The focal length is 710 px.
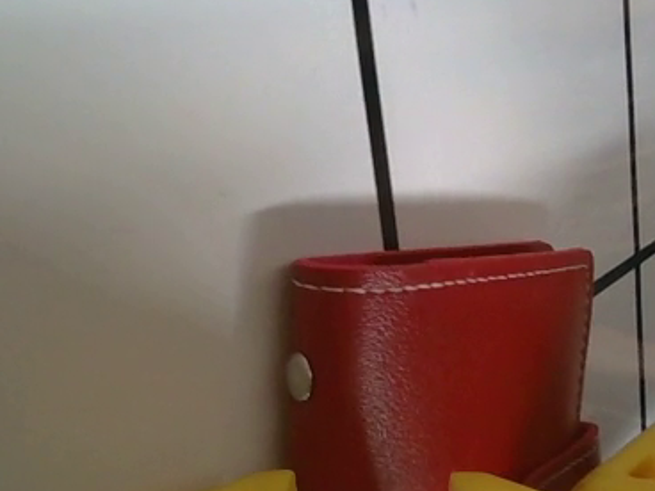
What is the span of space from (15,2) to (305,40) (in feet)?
0.13

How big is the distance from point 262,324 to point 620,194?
120 mm

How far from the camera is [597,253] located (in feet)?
0.57

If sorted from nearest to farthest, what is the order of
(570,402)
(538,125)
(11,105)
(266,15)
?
(11,105)
(266,15)
(570,402)
(538,125)

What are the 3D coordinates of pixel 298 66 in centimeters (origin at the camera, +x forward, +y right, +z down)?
(10.2, -0.4, -2.6)

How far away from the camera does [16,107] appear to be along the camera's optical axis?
0.08 meters

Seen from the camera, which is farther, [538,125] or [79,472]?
[538,125]

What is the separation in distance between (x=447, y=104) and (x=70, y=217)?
0.237 ft

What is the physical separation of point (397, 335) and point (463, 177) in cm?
4.5

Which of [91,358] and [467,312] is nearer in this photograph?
[91,358]

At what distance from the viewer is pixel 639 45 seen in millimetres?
183

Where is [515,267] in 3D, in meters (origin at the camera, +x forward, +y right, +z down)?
(0.109, 0.030, 0.003)

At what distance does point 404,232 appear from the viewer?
0.398ft

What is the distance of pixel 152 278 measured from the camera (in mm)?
88

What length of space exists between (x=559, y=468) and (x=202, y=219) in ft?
0.26

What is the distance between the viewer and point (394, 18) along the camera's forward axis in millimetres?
115

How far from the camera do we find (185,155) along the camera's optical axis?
0.09m

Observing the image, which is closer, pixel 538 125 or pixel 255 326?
pixel 255 326

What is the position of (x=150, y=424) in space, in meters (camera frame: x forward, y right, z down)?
(0.089, -0.022, 0.022)

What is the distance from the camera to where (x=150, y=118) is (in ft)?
0.28

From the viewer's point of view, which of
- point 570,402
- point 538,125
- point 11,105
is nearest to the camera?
point 11,105

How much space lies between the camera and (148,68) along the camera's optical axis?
0.09m

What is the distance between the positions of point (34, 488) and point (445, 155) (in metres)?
0.08
